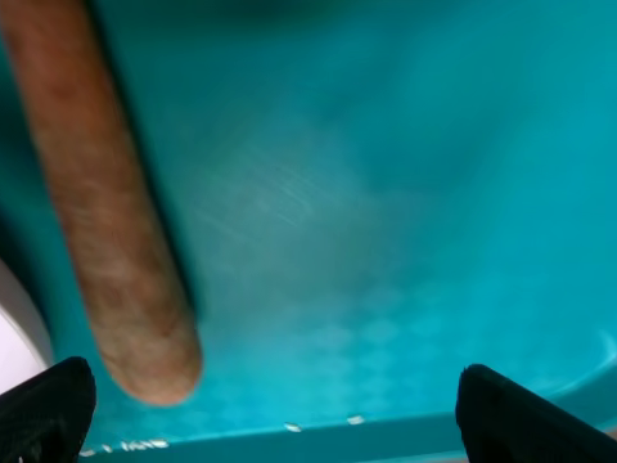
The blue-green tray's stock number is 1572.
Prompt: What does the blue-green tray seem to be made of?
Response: It seems to be made of plastic.

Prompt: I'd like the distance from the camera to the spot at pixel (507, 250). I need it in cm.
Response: 14.0

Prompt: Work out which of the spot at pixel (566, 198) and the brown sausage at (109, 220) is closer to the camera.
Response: brown sausage at (109, 220)

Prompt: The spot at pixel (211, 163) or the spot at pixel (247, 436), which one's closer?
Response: spot at pixel (211, 163)

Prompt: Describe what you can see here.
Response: A long, brown, sausage-like item with a rounded end lies on a shiny blue-green tray. Part of a white, rounded object shows at the left edge, and two black gripper fingertips reach in at the bottom corners.

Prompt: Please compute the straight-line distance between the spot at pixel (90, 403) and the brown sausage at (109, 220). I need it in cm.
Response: 4.2

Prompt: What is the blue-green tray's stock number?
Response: 1572

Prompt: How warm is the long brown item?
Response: The photo can't show how warm it is.

